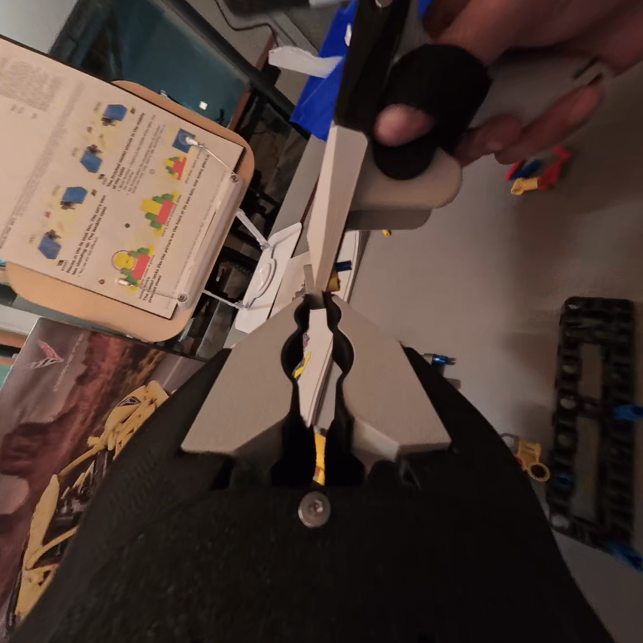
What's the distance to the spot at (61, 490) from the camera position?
The spot at (61, 490) is at a depth of 32.0 cm.
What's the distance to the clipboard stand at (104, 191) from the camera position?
The clipboard stand at (104, 191) is at a depth of 37.9 cm.
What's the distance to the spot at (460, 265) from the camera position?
The spot at (460, 265) is at a depth of 20.5 cm.
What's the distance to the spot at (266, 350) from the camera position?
The spot at (266, 350) is at a depth of 9.3 cm.
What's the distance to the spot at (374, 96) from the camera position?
The spot at (374, 96) is at a depth of 10.0 cm.
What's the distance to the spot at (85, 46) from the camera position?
The spot at (85, 46) is at a depth of 294.8 cm.
